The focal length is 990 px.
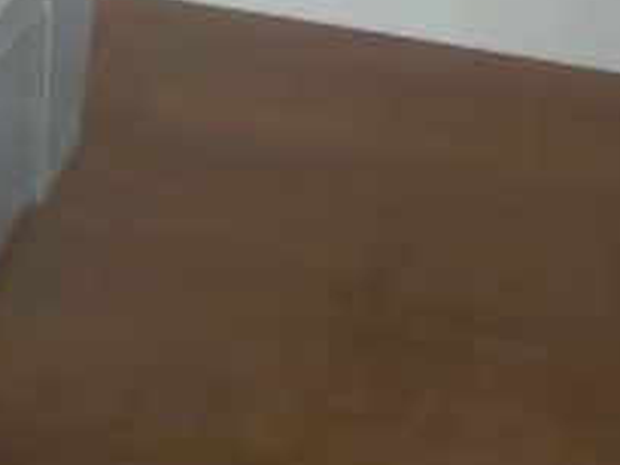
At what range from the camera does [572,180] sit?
49.4 cm

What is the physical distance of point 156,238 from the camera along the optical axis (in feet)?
1.365

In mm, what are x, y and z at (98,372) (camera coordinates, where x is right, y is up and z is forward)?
(-72, -47, 350)

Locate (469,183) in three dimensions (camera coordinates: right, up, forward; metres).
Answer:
(0.078, 0.024, 0.480)

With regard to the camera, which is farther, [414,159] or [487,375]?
[414,159]

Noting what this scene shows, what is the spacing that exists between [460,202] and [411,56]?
16.1cm

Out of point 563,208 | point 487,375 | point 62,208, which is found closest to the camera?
point 487,375

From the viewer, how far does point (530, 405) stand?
1.178 feet

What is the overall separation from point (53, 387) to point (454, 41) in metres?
0.380

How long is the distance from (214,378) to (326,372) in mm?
40

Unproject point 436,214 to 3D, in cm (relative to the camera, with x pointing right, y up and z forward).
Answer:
(5.9, 0.9, 45.6)

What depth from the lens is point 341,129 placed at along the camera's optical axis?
0.512 m

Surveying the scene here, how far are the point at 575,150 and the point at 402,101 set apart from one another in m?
0.098

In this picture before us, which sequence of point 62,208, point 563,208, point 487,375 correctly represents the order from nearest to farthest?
point 487,375 → point 62,208 → point 563,208

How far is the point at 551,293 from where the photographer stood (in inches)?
16.33

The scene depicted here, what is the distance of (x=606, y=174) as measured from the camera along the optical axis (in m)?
0.505

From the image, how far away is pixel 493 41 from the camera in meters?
0.625

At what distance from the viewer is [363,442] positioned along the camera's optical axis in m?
0.337

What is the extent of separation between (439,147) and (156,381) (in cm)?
22.1

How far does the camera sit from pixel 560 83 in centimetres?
59.2

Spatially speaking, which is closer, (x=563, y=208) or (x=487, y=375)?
(x=487, y=375)

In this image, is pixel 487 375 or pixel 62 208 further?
pixel 62 208

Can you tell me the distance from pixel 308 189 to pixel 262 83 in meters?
0.108
